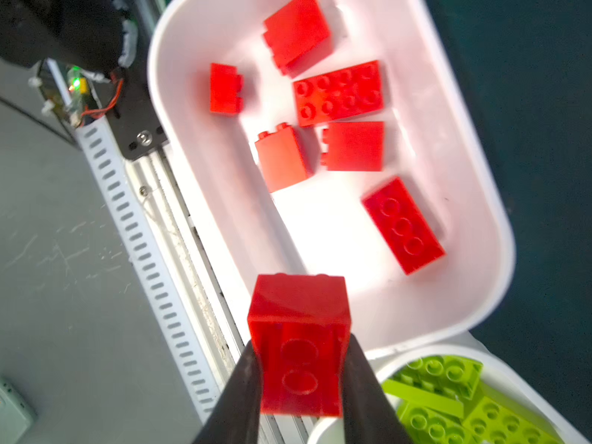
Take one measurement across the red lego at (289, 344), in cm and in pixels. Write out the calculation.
Actual size ~ 2.7 cm
Edge pixels: (253, 343), (347, 346)
Size in pixels = sqrt((347 - 253)**2 + (346 - 343)**2) = 94 px
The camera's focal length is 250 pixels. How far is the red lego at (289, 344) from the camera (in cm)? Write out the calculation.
Depth = focal length * actual size / size in pixels = 250 * 2.7 / 94 = 7.2 cm
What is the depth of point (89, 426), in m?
0.33
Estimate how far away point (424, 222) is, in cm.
18.3
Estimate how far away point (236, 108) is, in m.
0.20
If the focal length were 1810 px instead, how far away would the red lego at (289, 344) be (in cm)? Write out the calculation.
Depth = focal length * actual size / size in pixels = 1810 * 2.7 / 94 = 52.0 cm
